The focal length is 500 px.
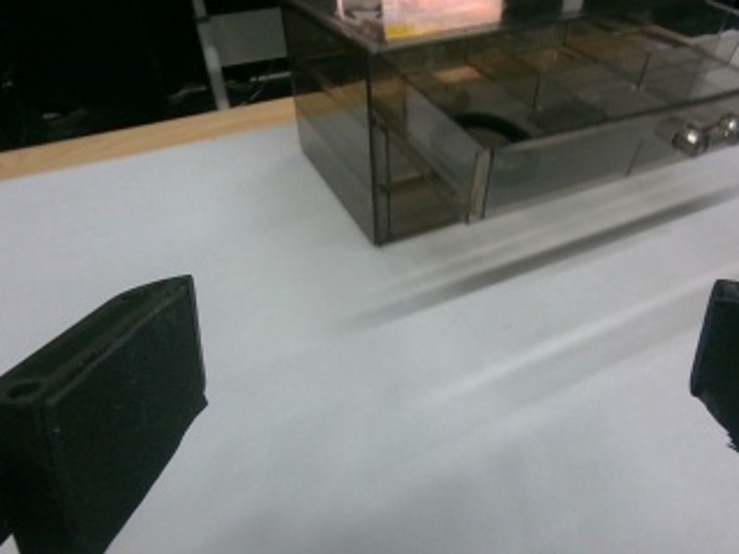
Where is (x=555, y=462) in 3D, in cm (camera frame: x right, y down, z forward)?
(6.9, 6.9, 18.2)

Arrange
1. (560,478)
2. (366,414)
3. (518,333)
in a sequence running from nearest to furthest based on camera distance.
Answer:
(560,478) → (366,414) → (518,333)

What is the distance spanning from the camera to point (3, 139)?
130.7 centimetres

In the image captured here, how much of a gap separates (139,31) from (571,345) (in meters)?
1.67

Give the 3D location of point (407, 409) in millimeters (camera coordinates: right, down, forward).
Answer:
(16, 54, 203)

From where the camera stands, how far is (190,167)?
1.163 feet

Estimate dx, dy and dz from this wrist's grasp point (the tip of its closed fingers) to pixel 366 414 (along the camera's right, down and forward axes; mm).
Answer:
(-18, 53, 92)

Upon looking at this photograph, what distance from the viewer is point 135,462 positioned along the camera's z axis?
0.07 metres

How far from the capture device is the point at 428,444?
0.19m

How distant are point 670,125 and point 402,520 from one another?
0.593 feet

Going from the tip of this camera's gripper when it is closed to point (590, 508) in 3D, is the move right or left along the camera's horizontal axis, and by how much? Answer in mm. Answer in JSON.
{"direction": "right", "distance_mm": 60}

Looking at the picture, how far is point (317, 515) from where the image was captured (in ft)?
0.57

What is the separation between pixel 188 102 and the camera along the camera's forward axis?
1843mm

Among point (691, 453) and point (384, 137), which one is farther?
point (384, 137)

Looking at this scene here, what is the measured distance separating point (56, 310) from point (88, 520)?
22.7 centimetres

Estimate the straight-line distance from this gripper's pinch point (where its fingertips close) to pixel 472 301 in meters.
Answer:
0.14

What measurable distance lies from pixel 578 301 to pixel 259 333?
0.511 ft

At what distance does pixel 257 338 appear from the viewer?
9.28 inches

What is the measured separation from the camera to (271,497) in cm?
18.0

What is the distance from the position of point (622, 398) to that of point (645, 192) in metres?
0.17

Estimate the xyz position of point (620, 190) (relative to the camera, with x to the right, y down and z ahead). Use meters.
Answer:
(0.162, -0.056, 0.314)

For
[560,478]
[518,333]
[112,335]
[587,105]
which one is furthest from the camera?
[587,105]

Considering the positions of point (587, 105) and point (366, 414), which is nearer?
point (366, 414)

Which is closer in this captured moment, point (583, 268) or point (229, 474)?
point (229, 474)

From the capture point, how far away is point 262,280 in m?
0.27

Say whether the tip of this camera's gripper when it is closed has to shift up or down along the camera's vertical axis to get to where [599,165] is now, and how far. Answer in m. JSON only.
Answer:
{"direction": "up", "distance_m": 0.046}

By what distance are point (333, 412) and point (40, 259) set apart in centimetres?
19.7
